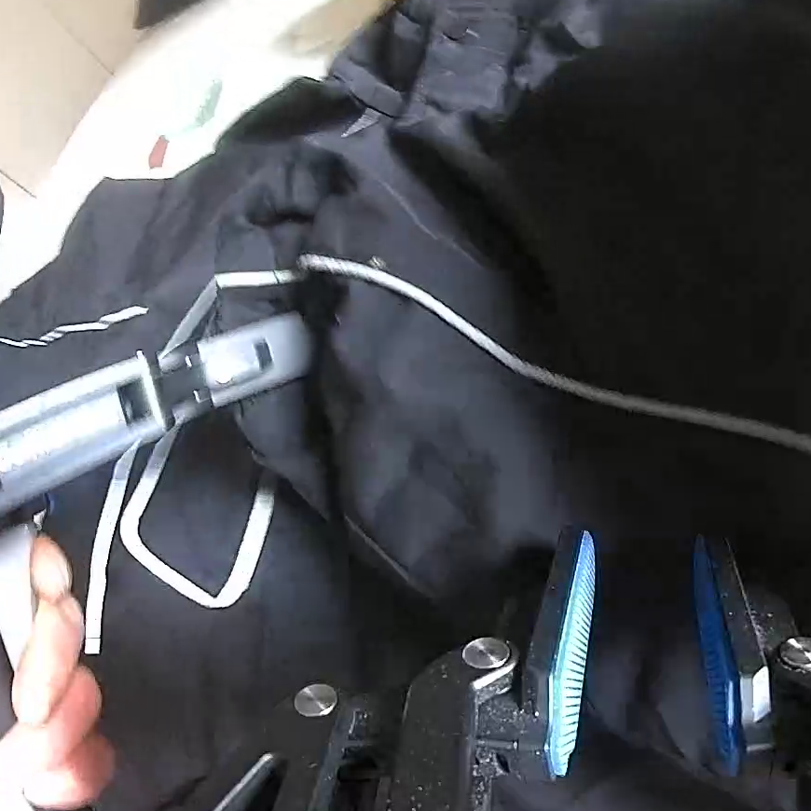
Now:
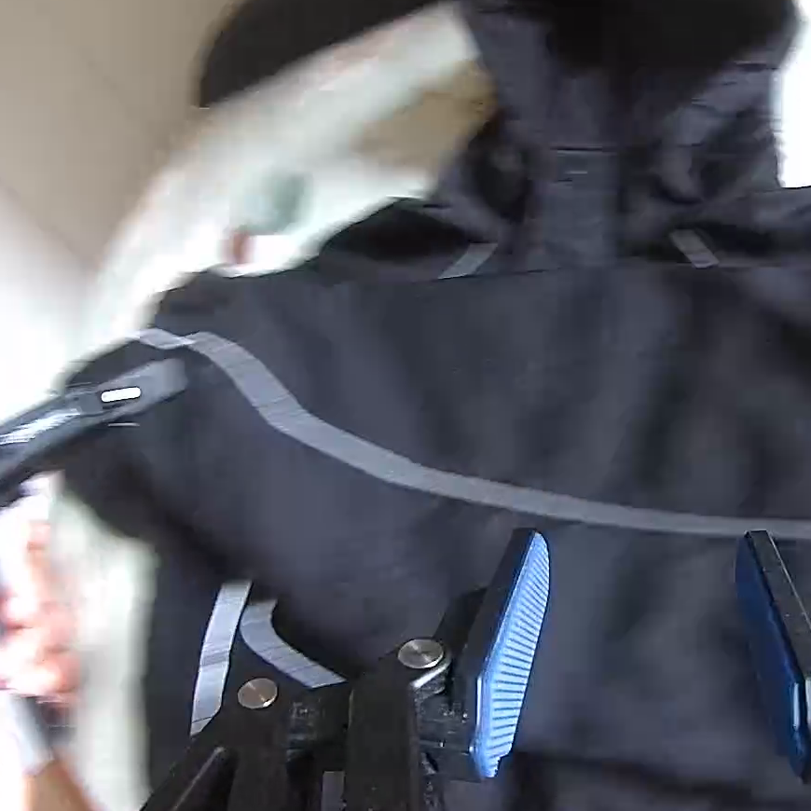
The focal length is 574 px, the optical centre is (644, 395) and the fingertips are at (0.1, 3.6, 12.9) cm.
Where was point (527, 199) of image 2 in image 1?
[421, 65]
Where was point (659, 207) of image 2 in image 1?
[549, 57]
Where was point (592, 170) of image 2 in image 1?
[488, 29]
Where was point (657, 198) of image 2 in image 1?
[549, 49]
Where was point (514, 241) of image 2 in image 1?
[404, 104]
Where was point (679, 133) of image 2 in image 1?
out of view
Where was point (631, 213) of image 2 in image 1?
[521, 64]
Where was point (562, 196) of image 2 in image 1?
[455, 54]
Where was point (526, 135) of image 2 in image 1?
[430, 5]
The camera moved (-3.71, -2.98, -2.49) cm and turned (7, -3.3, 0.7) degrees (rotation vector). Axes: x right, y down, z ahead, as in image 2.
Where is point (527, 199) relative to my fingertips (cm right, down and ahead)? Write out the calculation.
Match in image 1: (421, 65)
Lens distortion: too large to triangulate
Depth ≈ 25.0 cm
Right of the camera ≈ -5.4 cm
Down from the camera ≈ -9.0 cm
Offset = (right, down, depth) - fingertips = (-5.4, -9.0, 25.0) - (0.1, 3.6, 12.9) = (-5.5, -12.6, 12.1) cm
Between the fingers? no
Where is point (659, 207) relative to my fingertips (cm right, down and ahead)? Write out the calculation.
Match in image 1: (549, 57)
Lens distortion: too large to triangulate
Depth ≈ 24.9 cm
Right of the camera ≈ 0.7 cm
Down from the camera ≈ -8.5 cm
Offset = (right, down, depth) - fingertips = (0.7, -8.5, 24.9) - (0.1, 3.6, 12.9) = (0.6, -12.1, 12.0) cm
Between the fingers? no
